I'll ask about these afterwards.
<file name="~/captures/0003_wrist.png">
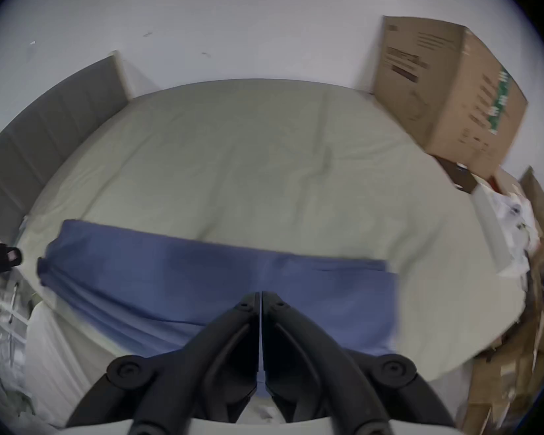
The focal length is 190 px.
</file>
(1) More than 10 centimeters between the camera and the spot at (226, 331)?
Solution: no
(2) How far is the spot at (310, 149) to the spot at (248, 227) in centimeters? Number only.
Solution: 26.2
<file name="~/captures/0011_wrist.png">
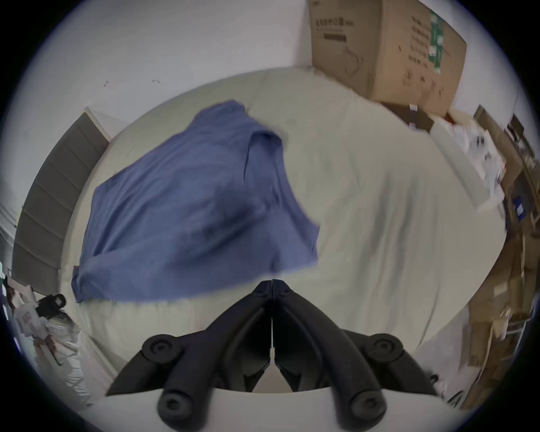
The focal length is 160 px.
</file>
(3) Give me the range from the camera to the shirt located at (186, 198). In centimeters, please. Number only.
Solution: 25.4
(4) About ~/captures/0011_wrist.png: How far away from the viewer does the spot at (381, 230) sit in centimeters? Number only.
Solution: 18.8
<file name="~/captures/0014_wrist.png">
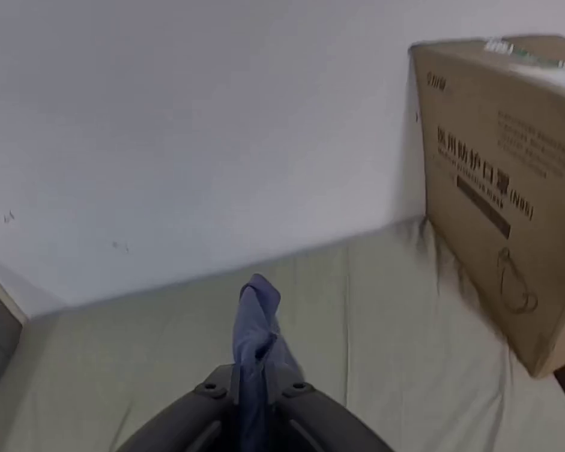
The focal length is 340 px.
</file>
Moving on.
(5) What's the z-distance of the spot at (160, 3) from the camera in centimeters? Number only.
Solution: 62.0
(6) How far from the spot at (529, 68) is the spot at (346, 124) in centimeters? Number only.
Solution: 46.8
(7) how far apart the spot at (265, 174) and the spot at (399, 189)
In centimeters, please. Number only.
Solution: 39.1
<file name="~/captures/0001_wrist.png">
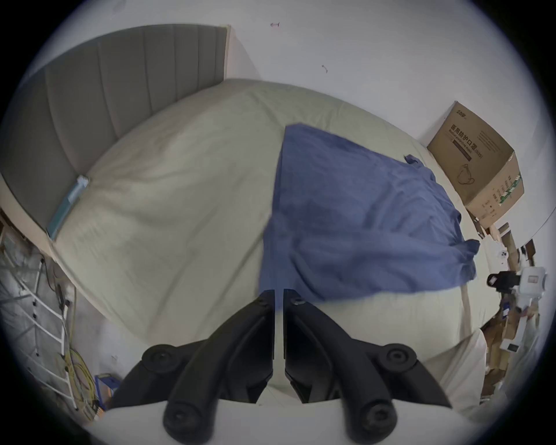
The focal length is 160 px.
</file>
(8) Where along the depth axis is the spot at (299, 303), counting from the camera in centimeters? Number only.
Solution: 8.5
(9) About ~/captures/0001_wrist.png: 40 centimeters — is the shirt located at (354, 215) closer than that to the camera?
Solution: yes
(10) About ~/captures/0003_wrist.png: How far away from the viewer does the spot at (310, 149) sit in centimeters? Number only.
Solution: 43.5
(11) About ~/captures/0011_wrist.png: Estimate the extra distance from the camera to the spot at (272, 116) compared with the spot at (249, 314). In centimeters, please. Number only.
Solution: 27.4
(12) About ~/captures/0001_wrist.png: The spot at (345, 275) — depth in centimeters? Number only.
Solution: 19.0
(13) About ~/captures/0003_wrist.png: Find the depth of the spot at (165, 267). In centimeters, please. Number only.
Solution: 25.1
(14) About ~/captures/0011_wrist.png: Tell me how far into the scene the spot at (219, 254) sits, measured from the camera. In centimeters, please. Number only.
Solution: 20.2
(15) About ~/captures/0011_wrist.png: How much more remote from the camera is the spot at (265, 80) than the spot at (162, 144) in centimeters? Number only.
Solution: 14.5
